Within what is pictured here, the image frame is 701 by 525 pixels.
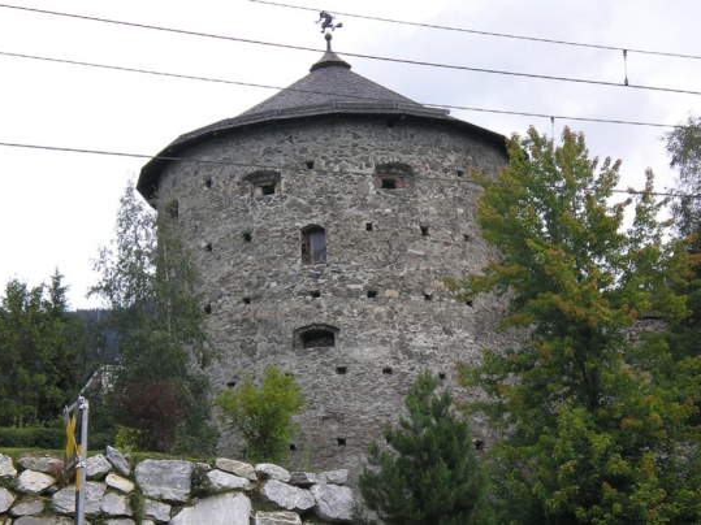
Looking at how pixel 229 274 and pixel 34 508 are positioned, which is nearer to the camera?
pixel 34 508

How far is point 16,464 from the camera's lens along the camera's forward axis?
1521 cm

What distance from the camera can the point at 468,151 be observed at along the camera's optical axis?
24.3m

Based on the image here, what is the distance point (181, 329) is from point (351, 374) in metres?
3.50

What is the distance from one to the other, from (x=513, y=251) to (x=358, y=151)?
499 centimetres

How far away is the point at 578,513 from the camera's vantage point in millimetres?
16781

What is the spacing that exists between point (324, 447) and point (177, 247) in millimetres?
5202

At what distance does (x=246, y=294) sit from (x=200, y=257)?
1.64m

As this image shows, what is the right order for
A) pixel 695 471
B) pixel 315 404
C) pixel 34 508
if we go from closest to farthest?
pixel 34 508
pixel 695 471
pixel 315 404

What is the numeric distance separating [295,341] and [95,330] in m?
4.08

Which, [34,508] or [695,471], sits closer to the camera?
[34,508]

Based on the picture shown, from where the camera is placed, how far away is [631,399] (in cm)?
1786

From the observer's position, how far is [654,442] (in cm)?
1819

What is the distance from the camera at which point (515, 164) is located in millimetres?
20732

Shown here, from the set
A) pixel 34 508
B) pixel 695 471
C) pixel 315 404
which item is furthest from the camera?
pixel 315 404

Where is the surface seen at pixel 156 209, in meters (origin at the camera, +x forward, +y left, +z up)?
(24.34, 4.36, 1.19)

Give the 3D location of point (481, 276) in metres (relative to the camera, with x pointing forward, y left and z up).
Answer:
(22.15, -2.69, -0.28)

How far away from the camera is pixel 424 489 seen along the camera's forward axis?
1509 cm

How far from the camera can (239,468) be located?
1652 cm

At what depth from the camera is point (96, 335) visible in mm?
22072

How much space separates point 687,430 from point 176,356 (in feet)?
30.7

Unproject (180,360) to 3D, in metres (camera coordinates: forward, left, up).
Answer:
(20.64, 3.25, -1.87)

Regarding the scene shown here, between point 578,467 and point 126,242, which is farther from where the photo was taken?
point 126,242
